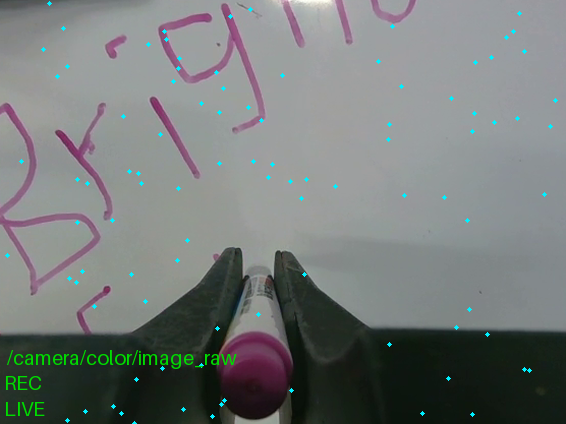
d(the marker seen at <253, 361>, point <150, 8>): 0.15 m
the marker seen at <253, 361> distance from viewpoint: 0.07 m
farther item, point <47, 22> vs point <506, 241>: point <506, 241>
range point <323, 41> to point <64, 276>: 0.15 m
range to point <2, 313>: 0.20 m
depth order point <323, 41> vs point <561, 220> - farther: point <561, 220>
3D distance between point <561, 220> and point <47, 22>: 0.25 m
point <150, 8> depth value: 0.17 m
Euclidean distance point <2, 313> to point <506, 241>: 0.24 m
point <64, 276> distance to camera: 0.20 m
